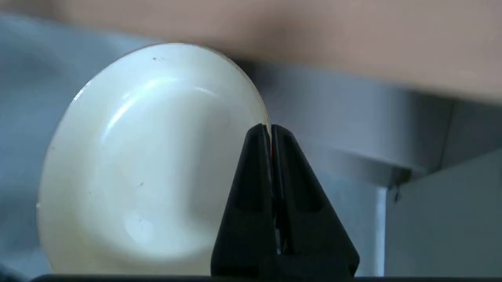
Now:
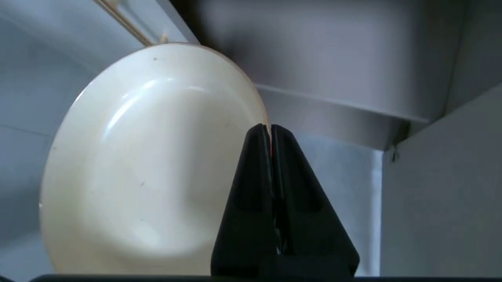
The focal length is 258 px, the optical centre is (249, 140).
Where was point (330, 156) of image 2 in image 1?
[335, 189]
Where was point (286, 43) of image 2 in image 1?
[294, 91]
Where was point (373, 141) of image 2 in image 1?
[377, 178]
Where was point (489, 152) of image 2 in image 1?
[476, 216]
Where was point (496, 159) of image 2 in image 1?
[482, 224]
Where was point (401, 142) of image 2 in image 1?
[403, 184]
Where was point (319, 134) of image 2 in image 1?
[325, 169]
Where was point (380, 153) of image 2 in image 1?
[384, 190]
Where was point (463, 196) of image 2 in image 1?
[456, 252]
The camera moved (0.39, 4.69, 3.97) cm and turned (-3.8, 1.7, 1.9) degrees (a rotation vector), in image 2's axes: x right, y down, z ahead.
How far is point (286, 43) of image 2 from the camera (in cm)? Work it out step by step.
In image 1: (294, 91)
Lens distortion: small
Corrected for the turn = (294, 91) rotated by (3.8, -1.7, -1.9) degrees = (285, 72)
Disparity in y = 72 - 43 = 29 px
Pixels from centre = 72 - 140 = -68 px
Depth = (focal length × move down - pixels from centre × move ahead) / disparity = (258 × 4.69 - (-68) × 3.97) / 29 = (1210.02 - (-269.96)) / 29 = 1479.98 / 29 = 51.0 cm
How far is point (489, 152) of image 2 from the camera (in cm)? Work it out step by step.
In image 1: (476, 216)
Lens distortion: small
Corrected for the turn = (476, 216) rotated by (3.8, -1.7, -1.9) degrees = (461, 189)
Disparity in y = 189 - 152 = 37 px
Pixels from centre = 189 - 140 = 49 px
Depth = (focal length × move down - pixels from centre × move ahead) / disparity = (258 × 4.69 - 49 × 3.97) / 37 = (1210.02 - 194.53) / 37 = 1015.49 / 37 = 27.4 cm
